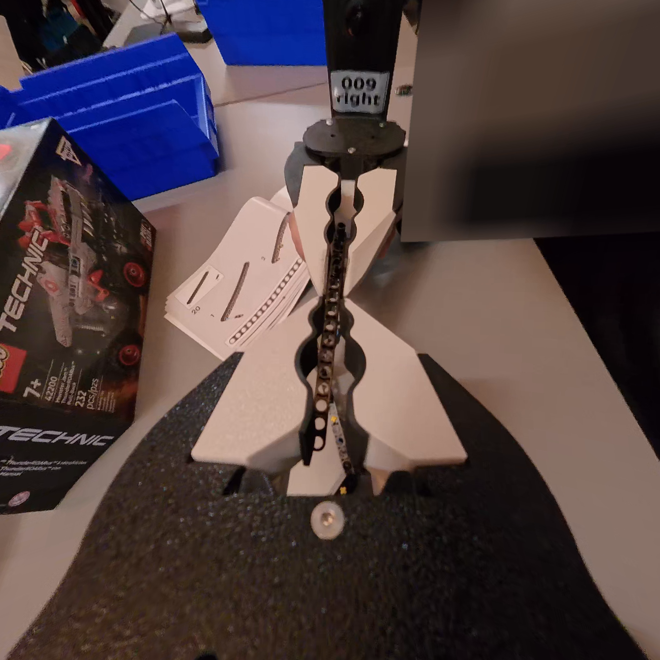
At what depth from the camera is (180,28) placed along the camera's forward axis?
2.198ft

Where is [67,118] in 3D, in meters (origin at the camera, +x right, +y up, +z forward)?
(-0.431, 0.348, 0.454)

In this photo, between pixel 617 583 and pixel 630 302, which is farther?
pixel 630 302

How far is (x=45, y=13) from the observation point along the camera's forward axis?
91.72 inches

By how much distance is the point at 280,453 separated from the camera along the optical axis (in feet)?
0.221

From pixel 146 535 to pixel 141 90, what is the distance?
2.139 feet

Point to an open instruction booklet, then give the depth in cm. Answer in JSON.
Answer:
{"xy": [243, 293], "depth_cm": 31.6}

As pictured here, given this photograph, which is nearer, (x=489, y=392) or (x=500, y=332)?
(x=489, y=392)

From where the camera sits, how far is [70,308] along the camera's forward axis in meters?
0.230

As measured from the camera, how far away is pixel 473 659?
1.44 inches

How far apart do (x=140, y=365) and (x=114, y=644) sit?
30.7 cm

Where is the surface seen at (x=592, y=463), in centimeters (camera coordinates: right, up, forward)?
(19.5, -9.9, 20.5)

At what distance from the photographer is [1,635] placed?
0.681 ft

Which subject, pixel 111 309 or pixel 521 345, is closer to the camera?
pixel 521 345

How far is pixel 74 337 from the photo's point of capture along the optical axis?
22.7cm

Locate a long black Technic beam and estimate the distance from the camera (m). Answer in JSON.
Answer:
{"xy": [327, 357], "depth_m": 0.133}

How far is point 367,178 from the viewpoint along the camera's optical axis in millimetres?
185

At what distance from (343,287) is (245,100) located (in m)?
0.555

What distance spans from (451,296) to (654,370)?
16.3 centimetres
